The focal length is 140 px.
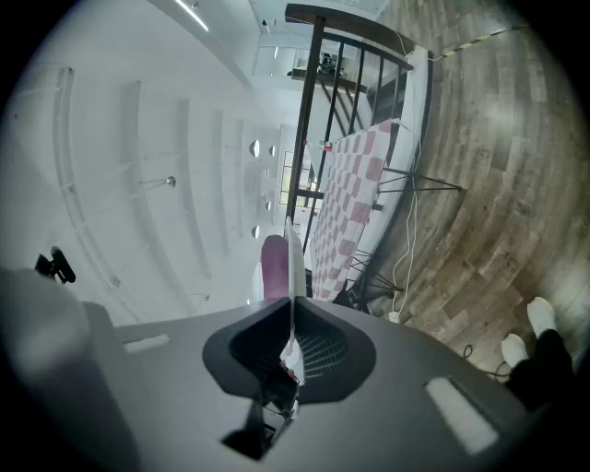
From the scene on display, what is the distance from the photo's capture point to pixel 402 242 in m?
1.09

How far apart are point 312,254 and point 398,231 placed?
856 mm

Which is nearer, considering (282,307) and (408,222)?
(282,307)

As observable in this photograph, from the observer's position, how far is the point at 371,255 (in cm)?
143.0

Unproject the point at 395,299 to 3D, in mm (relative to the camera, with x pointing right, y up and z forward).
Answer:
(923, -611, 1058)

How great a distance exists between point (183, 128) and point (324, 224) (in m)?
4.02

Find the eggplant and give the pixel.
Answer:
(273, 267)

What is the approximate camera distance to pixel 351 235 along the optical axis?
613 mm

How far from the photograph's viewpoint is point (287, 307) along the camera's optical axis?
0.10 meters

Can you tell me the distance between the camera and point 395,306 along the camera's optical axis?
1023 mm

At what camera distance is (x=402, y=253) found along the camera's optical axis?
108.0 cm

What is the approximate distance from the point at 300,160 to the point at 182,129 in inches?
139.57

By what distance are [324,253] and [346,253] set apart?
0.874 feet

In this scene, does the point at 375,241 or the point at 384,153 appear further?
the point at 375,241

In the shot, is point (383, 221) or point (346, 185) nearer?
point (346, 185)

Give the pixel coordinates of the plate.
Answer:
(289, 253)

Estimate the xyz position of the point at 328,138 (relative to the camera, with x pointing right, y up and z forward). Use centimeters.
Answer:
(27.8, 78.6, 101.3)

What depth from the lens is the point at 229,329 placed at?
6.0 centimetres

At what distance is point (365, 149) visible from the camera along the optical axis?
0.48 meters
